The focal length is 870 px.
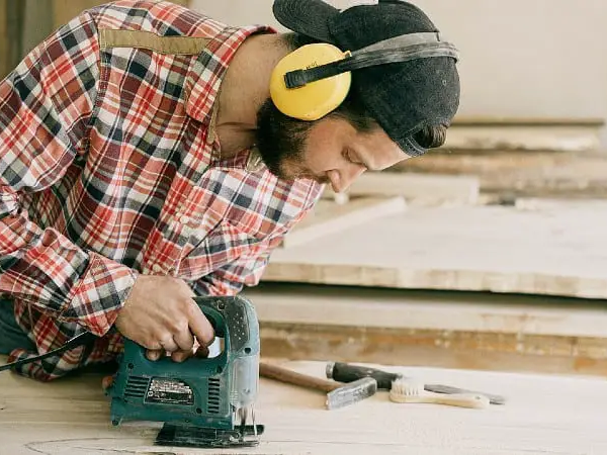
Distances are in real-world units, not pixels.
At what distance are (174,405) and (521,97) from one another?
3.46 m

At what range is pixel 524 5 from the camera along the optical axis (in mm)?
4726

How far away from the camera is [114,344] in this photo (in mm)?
2208

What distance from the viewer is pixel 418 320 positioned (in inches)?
108

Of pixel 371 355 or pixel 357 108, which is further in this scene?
pixel 371 355

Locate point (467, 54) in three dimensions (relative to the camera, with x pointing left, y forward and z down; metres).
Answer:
(-0.92, 4.81, -0.97)

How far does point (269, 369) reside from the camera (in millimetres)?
2209

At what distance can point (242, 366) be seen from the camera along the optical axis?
6.00 ft

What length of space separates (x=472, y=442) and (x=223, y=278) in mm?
770

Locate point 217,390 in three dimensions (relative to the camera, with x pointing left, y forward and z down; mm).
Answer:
(184, 1849, 348)

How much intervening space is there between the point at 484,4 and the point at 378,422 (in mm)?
3362

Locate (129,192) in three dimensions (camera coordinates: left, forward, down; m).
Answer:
(0.40, 2.00, -0.08)

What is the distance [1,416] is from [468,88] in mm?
3507

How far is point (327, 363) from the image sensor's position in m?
2.28

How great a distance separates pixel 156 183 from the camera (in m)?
2.00

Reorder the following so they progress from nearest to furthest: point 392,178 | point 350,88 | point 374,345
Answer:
point 350,88
point 374,345
point 392,178

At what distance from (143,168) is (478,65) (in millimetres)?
3214

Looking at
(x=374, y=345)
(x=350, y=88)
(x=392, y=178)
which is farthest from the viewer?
(x=392, y=178)

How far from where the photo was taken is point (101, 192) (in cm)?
195

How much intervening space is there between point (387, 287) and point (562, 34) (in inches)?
94.1

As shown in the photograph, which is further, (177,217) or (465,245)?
(465,245)

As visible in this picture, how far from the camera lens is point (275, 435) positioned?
1879 mm
